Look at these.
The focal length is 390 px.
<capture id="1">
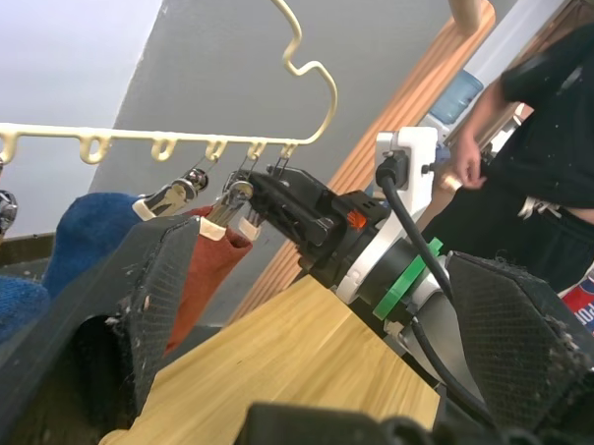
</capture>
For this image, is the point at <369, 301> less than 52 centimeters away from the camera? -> Yes
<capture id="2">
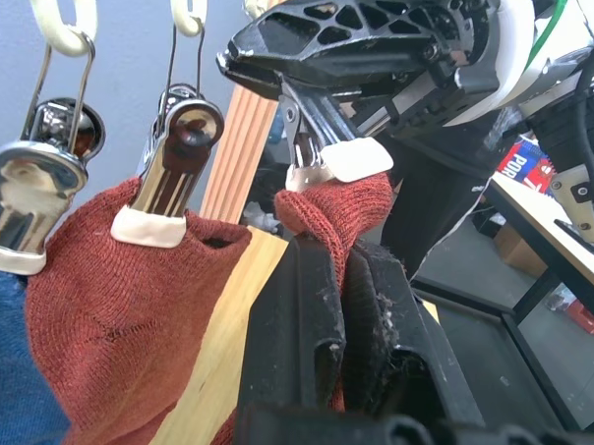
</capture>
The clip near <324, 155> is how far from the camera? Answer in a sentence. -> The depth at the clip near <324, 155> is 10 centimeters.
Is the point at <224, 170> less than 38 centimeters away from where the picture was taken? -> No
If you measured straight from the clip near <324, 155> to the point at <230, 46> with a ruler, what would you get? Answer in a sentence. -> The vector from the clip near <324, 155> to the point at <230, 46> has a length of 5 centimeters.
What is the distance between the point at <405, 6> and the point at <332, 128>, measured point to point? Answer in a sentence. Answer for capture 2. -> A string stretched from the point at <405, 6> to the point at <332, 128> would measure 6 centimeters.
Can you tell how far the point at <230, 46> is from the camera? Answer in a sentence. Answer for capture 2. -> The point at <230, 46> sits 11 centimeters from the camera.
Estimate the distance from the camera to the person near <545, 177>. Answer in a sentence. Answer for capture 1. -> Measured from the camera, the person near <545, 177> is 90 centimeters away.
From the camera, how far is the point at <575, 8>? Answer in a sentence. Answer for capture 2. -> The estimated depth of the point at <575, 8> from the camera is 18 centimeters.
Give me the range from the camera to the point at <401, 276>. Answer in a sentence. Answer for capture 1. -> From where the picture was taken, the point at <401, 276> is about 21 centimeters away.
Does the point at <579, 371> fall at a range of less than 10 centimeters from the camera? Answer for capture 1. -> Yes
